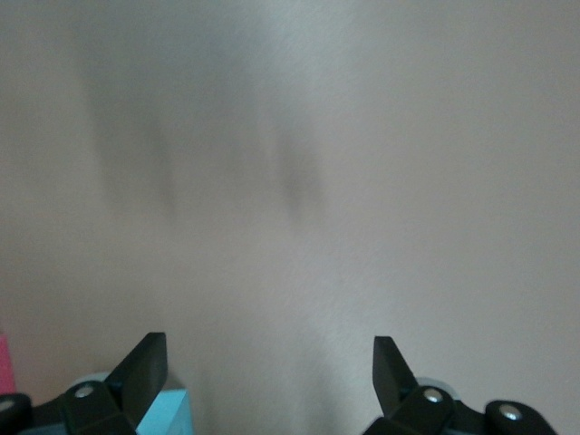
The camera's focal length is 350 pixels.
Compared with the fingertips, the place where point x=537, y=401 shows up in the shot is lower.
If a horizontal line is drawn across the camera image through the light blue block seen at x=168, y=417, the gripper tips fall above it.
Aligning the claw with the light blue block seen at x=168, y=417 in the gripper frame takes 0.080 m left and 0.086 m down.
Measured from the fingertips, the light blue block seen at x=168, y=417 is 0.142 m away.
